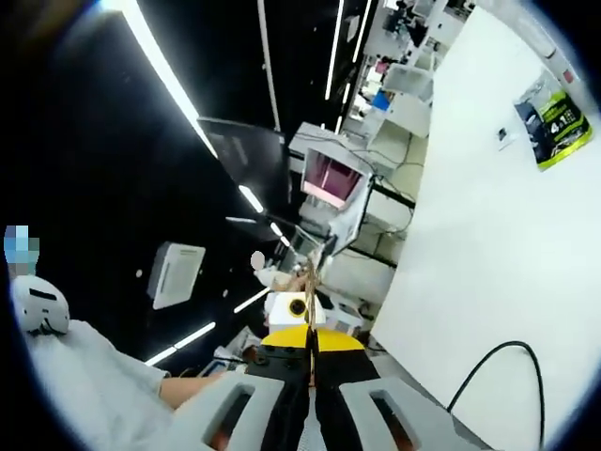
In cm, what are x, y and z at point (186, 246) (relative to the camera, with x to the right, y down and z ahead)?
(-161.9, 14.5, 216.1)

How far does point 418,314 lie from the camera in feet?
0.96

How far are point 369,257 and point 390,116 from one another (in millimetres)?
2030

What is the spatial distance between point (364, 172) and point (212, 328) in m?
4.85

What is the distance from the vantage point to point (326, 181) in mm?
798

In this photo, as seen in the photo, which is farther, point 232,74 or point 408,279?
point 232,74

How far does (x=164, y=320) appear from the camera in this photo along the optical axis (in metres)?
2.38

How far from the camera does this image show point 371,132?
296.9 centimetres

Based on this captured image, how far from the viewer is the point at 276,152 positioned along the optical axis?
23.95 inches

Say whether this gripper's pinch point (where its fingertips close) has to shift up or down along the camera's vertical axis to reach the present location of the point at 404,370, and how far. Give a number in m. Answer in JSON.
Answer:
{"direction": "down", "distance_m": 0.179}

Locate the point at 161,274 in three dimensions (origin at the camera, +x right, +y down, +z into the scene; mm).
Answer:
(-1828, 474, 1835)

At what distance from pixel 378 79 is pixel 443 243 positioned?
5.78 m

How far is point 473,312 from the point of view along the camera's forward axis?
17.2 cm

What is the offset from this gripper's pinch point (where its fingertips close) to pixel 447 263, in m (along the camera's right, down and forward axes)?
(0.211, -0.008, 0.146)

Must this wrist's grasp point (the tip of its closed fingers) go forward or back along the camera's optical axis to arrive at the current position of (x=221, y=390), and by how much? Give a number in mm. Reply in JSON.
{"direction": "back", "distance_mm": 83}

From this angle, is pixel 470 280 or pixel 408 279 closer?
pixel 470 280

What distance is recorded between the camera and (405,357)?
0.26 m

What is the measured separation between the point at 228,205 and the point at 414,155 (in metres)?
3.23

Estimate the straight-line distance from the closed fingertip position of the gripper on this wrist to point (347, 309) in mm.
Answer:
1429

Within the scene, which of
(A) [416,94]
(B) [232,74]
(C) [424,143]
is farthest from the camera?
(C) [424,143]

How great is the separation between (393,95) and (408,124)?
1.545ft

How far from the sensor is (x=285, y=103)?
336.2 centimetres

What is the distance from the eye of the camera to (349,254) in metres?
1.78

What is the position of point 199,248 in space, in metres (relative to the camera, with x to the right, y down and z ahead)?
(-1.594, 0.185, 2.455)

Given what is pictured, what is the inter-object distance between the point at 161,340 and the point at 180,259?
176.8 cm

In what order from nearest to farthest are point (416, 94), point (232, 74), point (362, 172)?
1. point (362, 172)
2. point (416, 94)
3. point (232, 74)

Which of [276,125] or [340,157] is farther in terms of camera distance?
[276,125]
